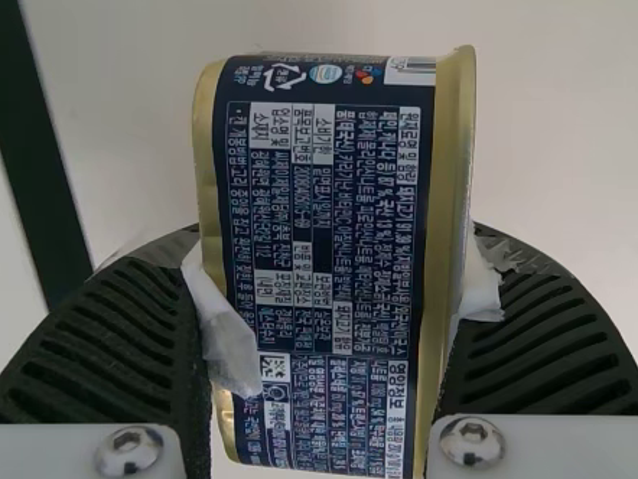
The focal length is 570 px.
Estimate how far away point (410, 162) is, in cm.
9.5
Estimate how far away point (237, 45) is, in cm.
19.2
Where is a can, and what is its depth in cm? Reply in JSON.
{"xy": [335, 156], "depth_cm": 9.7}
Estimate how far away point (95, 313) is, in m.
0.09
